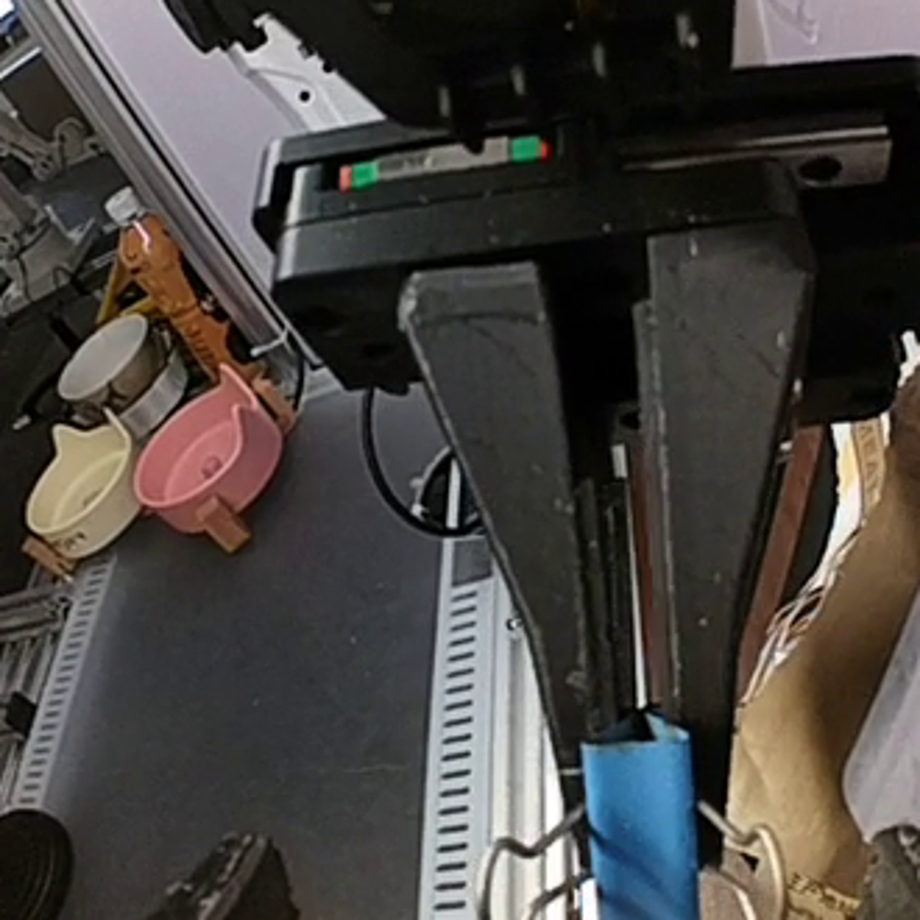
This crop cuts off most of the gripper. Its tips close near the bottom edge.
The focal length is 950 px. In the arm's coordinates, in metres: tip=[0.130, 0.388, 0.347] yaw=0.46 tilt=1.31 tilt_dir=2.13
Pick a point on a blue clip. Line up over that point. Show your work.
Blue clip: at (637, 768)
Spot straight below the gripper: (591, 902)
Error right in the picture ≈ 0.008 m
Error up in the picture ≈ 0.013 m
Picture right, in the arm's axes = (cos(yaw), sin(yaw)) = (cos(0.46), sin(0.46)) = (0.896, 0.444)
Picture up, in the arm's axes = (-sin(yaw), cos(yaw)) = (-0.444, 0.896)
Move = error right × picture right + error up × picture up = 0.008 × (0.896, 0.444) + 0.013 × (-0.444, 0.896) = (0.001, 0.015) m
New position = tip + move = (0.130, 0.388) + (0.001, 0.015) = (0.131, 0.403) m
Distance to move = √(0.001² + 0.015²) = 0.015 m
Lined up already (within 0.02 m)? 0.015 < 0.02, so yes
